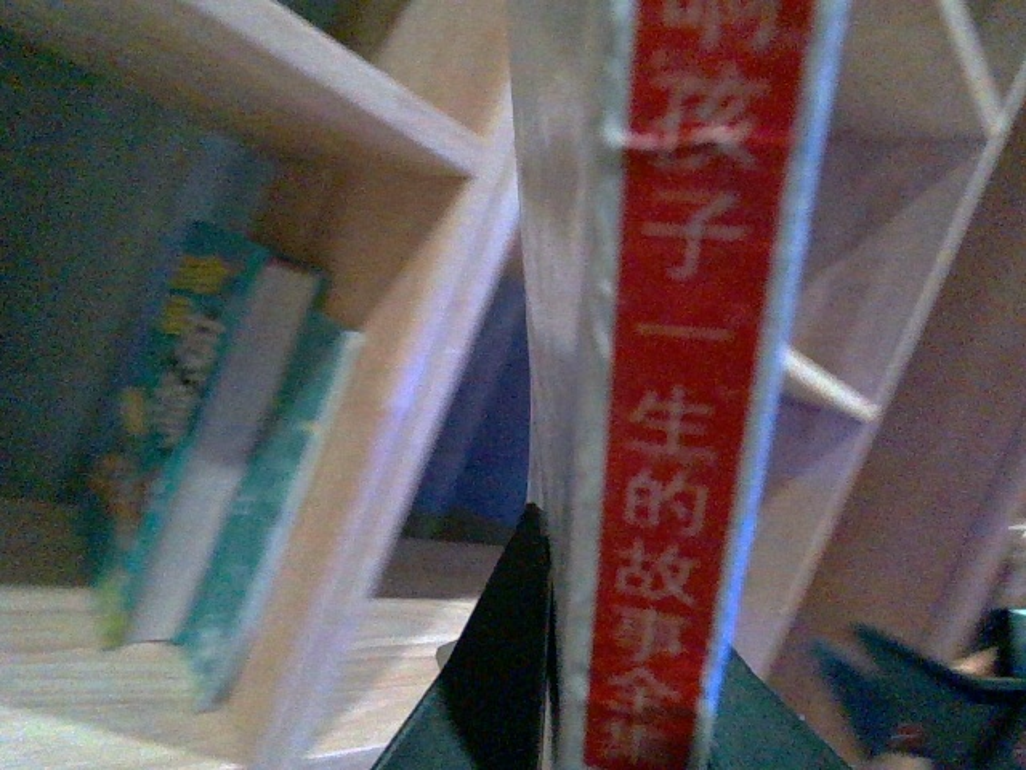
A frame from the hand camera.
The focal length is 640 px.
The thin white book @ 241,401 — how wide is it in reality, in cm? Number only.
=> 3.2
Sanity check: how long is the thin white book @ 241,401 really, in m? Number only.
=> 0.237
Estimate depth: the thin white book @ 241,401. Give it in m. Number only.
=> 0.363
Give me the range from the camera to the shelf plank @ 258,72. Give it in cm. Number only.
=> 28.1
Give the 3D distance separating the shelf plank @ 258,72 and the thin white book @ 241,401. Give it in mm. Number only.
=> 173
